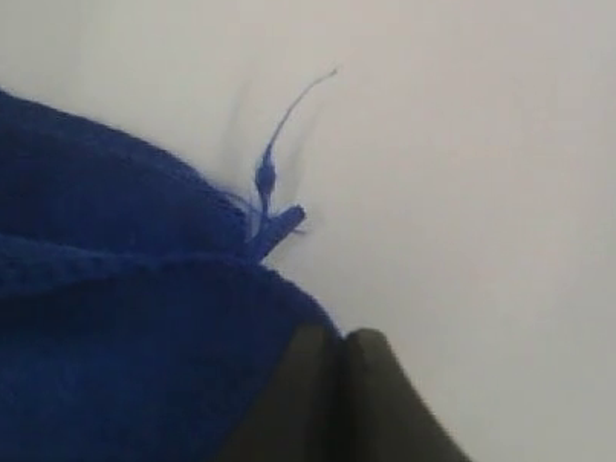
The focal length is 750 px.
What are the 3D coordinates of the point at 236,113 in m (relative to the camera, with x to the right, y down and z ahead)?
(-0.019, -0.031, 0.197)

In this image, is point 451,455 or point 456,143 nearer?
point 451,455

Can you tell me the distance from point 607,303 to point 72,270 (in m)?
0.14

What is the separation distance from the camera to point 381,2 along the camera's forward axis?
19.9 cm

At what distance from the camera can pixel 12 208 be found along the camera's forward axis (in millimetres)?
188

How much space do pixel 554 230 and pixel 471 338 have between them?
3.7cm

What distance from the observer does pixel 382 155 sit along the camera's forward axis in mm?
201

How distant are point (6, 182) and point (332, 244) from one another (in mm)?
83

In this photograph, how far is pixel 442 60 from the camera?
0.660ft

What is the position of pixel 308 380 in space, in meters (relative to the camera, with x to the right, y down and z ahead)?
(0.000, 0.019, 0.098)

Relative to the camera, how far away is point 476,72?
0.20m

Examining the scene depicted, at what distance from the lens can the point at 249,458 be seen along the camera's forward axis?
3.18 inches

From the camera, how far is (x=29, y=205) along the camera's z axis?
188 millimetres

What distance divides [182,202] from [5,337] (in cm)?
5.1

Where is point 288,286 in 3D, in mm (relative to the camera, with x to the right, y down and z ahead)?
(-5, 14, 195)

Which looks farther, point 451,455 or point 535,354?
point 535,354

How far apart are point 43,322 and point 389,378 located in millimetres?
111

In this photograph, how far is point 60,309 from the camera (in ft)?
0.60

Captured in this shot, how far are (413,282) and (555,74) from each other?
69mm

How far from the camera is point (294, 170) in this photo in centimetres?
19.9
